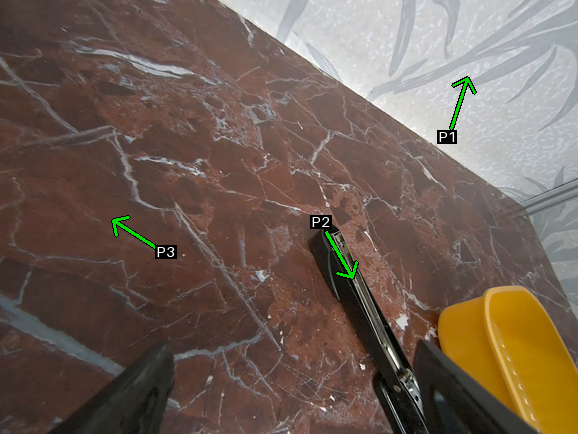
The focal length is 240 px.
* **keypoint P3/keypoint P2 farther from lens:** keypoint P2
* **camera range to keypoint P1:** 45.2 centimeters
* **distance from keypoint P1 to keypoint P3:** 59.4 centimeters
